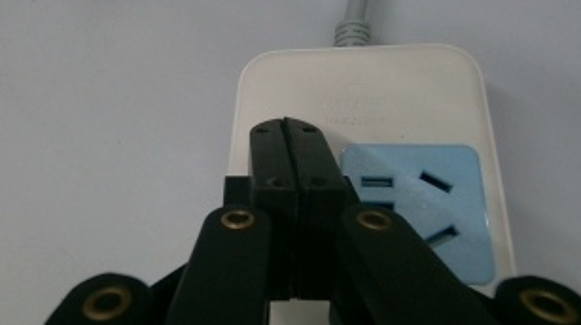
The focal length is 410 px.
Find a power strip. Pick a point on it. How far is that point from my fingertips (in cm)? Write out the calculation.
Where the fingertips would meet: at (272, 146), depth ≈ 11.2 cm
Power strip: at (392, 99), depth ≈ 11.4 cm
Forward = object depth - fingertip depth = 11.4 - 11.2 = 0.2 cm
Right of the fingertips ≈ 3.4 cm
Down from the fingertips ≈ -1.3 cm
Distance = sqrt(forward^2 + right^2 + down^2) = sqrt(0.2^2 + 3.4^2 + (-1.3)^2) = 3.6 cm
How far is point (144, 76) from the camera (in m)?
0.172
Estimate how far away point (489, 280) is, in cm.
9.0
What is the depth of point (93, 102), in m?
0.172
